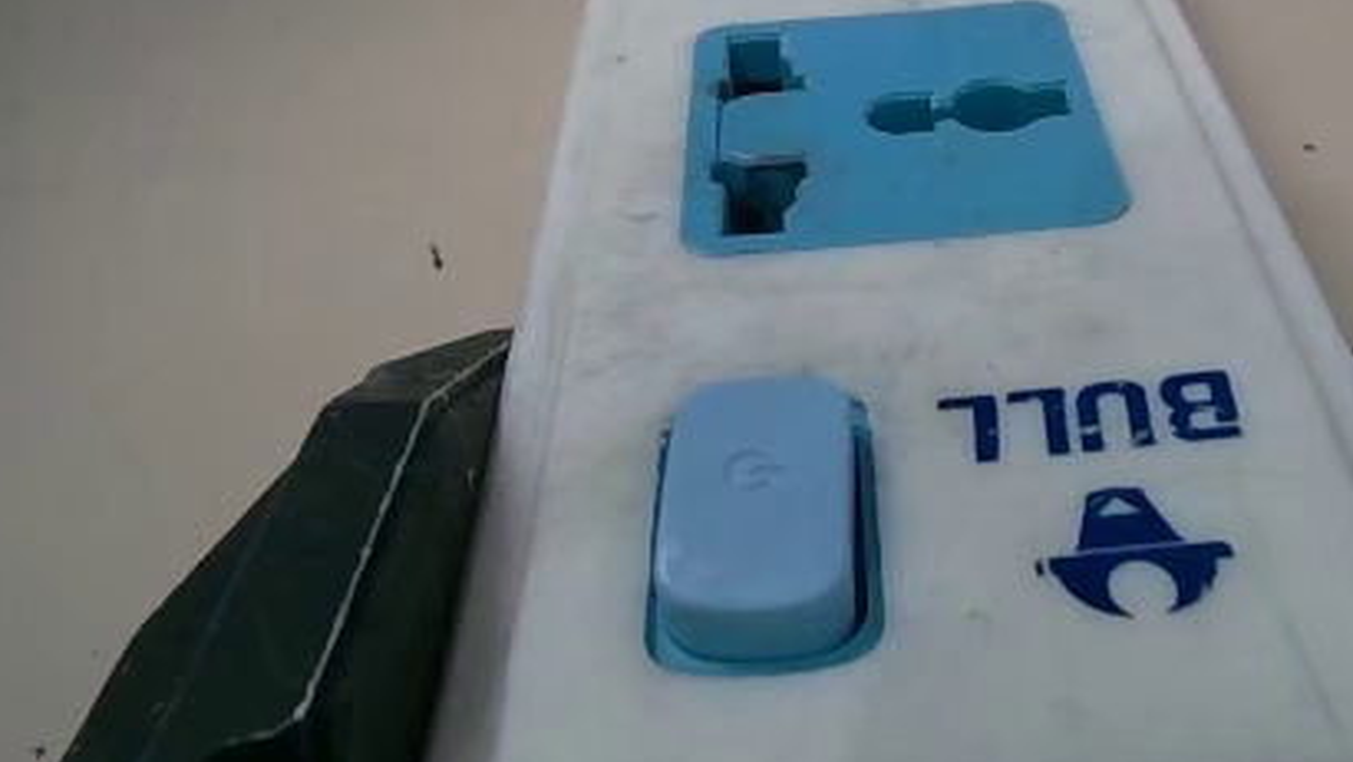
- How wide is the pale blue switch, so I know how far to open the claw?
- 0.4 inches.
